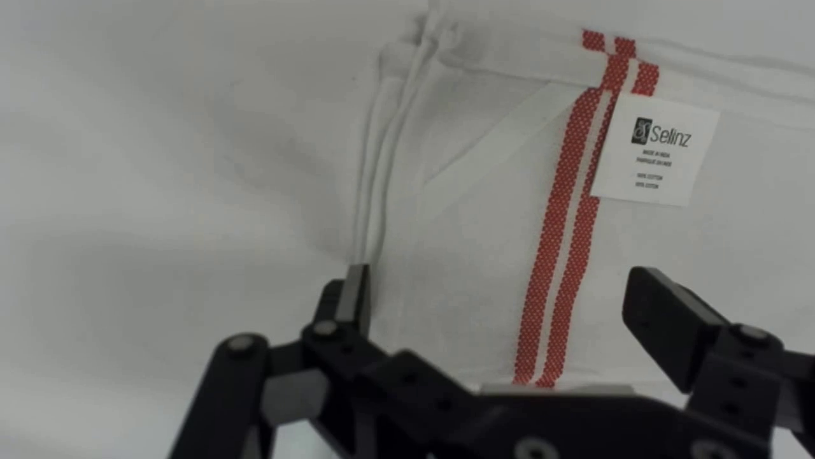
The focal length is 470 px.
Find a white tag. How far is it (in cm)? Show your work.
Location: (660, 129)
Endpoints: (642, 201), (669, 101)
Size in pixels = √((669 − 642)² + (201 − 101)²) = 104 px
Real size ≈ 4.1 cm
Depth = focal length × real size / size in pixels = 470 × 4.1 / 104 = 18.5 cm
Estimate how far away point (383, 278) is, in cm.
17.4
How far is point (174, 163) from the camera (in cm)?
14.5
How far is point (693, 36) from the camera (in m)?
0.186
